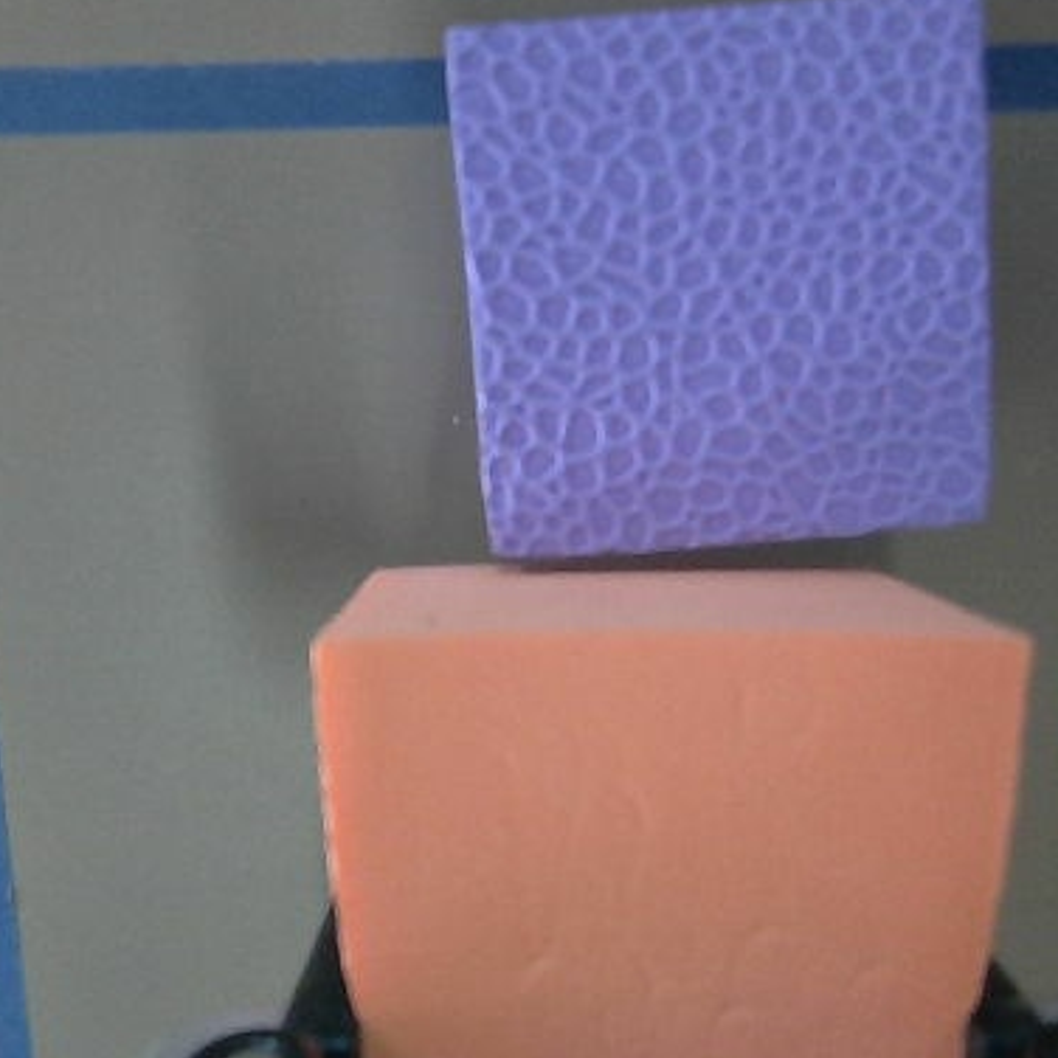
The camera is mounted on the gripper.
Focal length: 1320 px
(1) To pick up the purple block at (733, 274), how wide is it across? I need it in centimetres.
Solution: 5.8 centimetres
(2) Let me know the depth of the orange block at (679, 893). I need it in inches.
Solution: 4.7 inches
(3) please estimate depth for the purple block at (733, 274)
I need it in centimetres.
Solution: 14.5 centimetres
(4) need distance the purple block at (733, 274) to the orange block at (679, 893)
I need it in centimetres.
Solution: 6.8 centimetres
